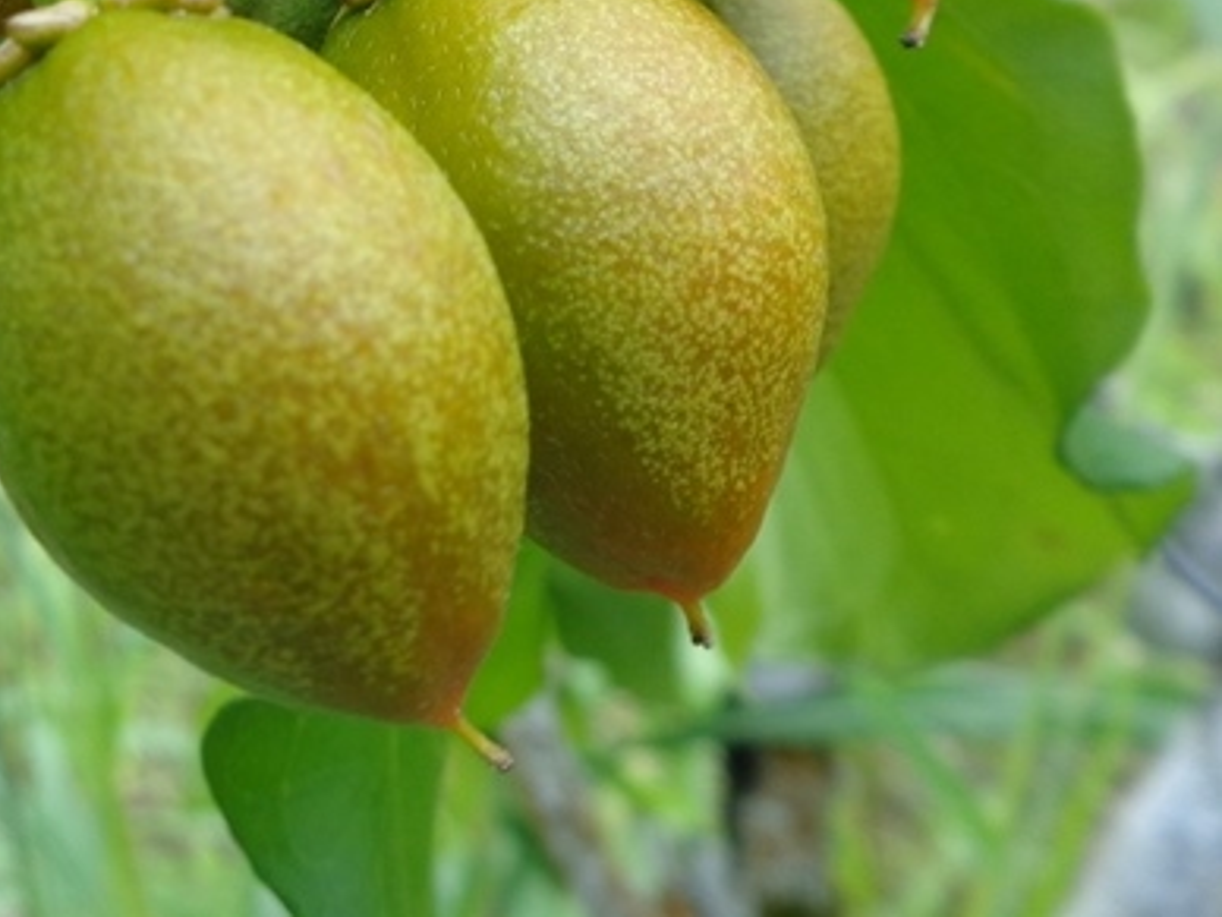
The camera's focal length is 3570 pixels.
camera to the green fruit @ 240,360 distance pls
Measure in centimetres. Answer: I'd estimate 13.9 centimetres.
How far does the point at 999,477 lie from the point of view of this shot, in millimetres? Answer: Looks like 235 millimetres.
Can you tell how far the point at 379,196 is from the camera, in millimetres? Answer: Depth: 143 millimetres.
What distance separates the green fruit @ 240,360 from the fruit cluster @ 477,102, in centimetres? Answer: The distance is about 2.0 centimetres.
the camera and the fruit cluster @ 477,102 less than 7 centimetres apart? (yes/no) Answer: No
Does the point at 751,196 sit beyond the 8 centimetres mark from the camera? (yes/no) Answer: Yes
